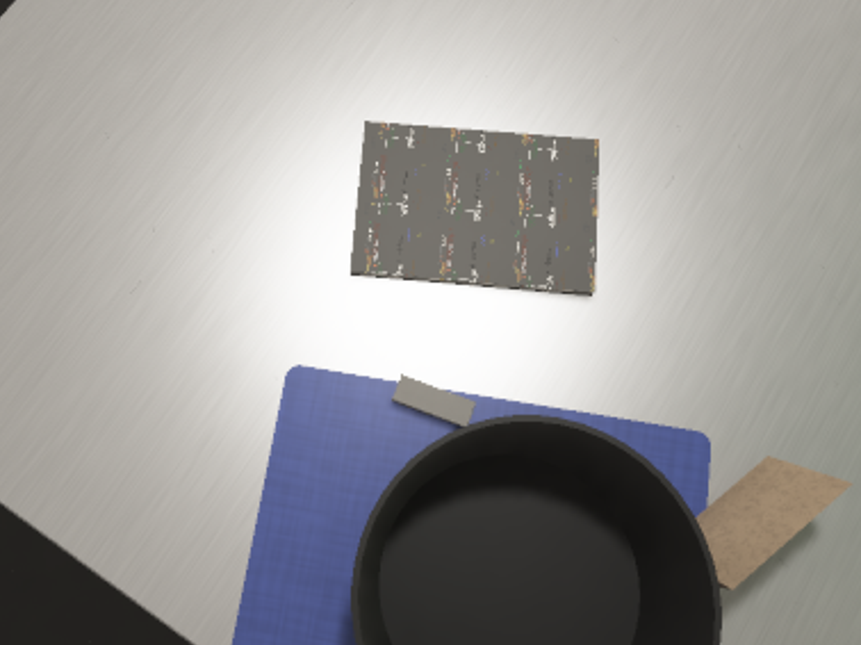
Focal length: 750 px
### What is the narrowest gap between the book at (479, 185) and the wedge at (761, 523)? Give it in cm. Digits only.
18.5

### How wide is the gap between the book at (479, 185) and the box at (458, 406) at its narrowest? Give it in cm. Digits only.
8.3

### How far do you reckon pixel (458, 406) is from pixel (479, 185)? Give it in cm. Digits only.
19.2

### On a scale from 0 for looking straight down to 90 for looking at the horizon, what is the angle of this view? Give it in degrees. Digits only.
16

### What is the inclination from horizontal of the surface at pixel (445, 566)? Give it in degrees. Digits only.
0

